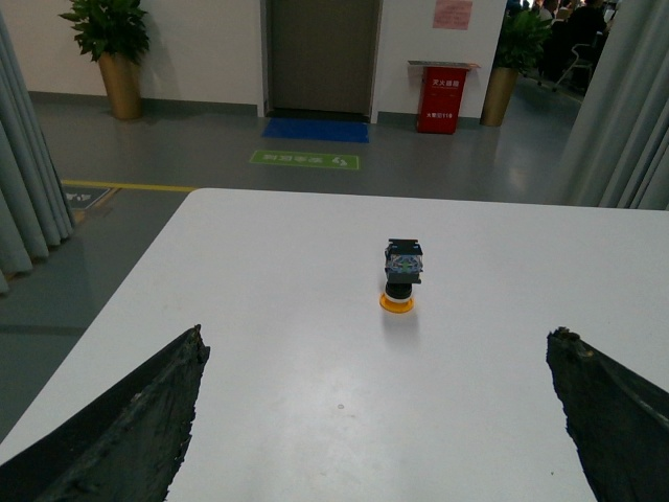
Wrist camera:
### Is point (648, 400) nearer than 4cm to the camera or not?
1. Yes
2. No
2

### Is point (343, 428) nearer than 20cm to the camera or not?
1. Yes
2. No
2

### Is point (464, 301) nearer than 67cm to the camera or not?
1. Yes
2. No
1

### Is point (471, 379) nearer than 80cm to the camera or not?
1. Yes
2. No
1

